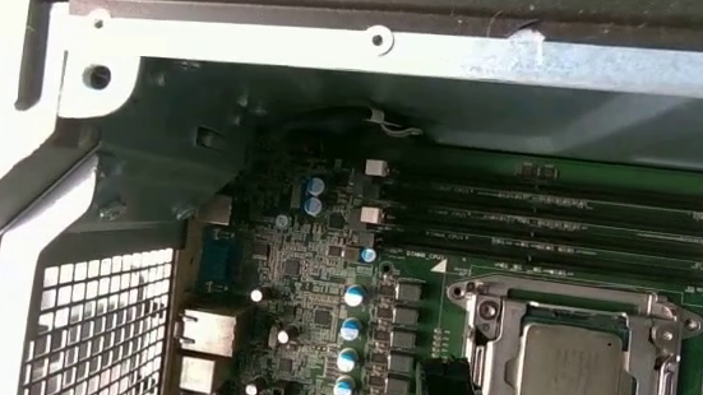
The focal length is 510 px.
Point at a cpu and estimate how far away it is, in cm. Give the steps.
Position in the image: (569, 371)
Edges: (514, 373), (628, 383)
Size in pixels = √((628 − 514)² + (383 − 373)²) = 114 px
Actual size ≈ 4.4 cm
Distance from the camera = focal length × actual size ÷ size in pixels = 510 × 4.4 ÷ 114 = 19.7 cm
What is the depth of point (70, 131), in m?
0.097
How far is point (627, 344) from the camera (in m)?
0.202
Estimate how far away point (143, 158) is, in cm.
12.6
